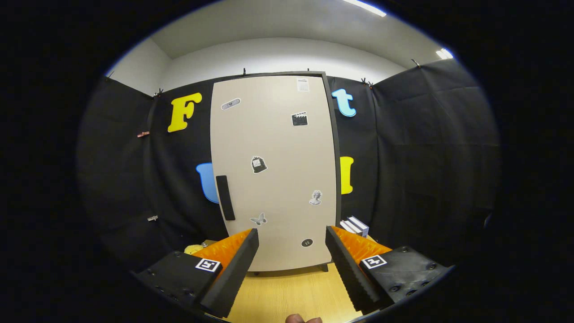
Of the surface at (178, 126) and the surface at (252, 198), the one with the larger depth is the surface at (178, 126).
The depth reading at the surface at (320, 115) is 38.9 cm.
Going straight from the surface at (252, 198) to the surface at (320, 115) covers 32.1 cm.
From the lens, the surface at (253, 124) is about 35.9 cm away.
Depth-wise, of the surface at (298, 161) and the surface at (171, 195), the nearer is the surface at (298, 161).
